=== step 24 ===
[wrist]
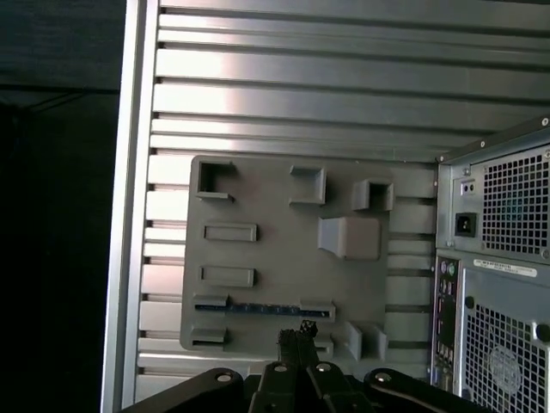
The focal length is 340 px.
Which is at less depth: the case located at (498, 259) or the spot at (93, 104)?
case located at (498, 259)
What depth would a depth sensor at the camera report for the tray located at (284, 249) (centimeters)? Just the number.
36.5
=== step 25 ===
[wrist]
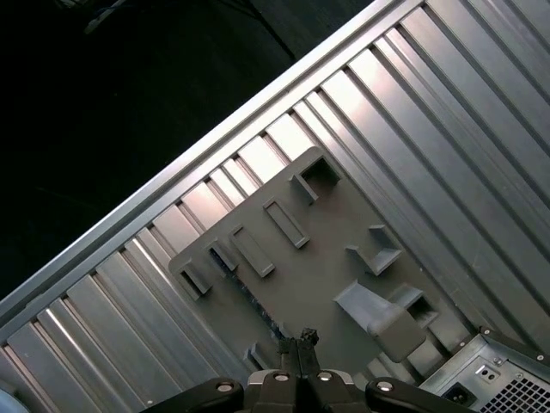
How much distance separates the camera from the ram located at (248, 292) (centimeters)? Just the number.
35.7
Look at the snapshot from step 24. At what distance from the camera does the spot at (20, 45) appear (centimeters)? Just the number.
121.5
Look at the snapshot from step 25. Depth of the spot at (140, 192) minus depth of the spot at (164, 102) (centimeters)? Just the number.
-83.0
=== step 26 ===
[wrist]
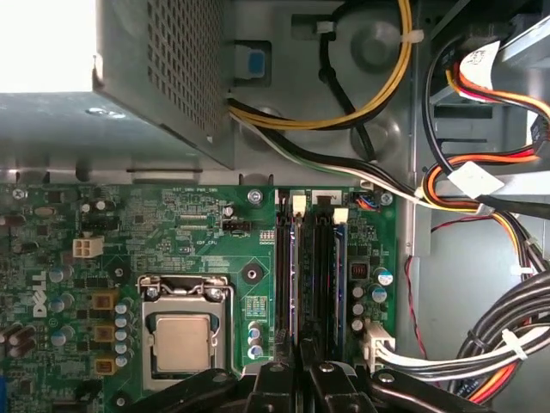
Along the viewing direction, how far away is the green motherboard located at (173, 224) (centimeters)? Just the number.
19.1
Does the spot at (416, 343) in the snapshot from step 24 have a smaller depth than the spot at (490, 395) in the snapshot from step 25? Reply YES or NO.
NO
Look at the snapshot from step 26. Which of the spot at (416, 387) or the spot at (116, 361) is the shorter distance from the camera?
spot at (416, 387)
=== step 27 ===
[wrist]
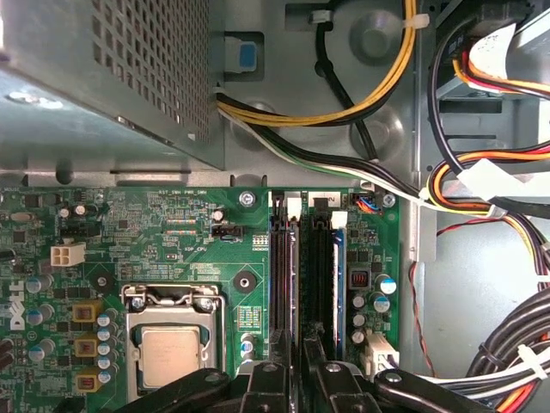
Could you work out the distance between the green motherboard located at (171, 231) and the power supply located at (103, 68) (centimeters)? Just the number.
12.9
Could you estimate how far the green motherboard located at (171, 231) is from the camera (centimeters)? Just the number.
17.7
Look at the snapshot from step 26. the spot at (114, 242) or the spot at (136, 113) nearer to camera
spot at (136, 113)
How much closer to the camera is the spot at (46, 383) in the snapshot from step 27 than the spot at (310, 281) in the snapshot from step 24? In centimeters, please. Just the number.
18.5
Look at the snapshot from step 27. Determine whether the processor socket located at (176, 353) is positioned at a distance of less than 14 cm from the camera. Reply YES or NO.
NO
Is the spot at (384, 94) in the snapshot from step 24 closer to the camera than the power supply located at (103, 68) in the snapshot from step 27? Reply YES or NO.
NO
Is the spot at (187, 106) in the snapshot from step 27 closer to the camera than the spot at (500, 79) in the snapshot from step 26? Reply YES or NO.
YES
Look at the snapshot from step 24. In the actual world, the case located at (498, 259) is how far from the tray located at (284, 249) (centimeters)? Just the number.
19.5
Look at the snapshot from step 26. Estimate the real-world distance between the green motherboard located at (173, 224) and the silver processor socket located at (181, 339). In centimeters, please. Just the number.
6.4
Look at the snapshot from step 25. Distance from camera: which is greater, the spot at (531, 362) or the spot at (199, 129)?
spot at (199, 129)
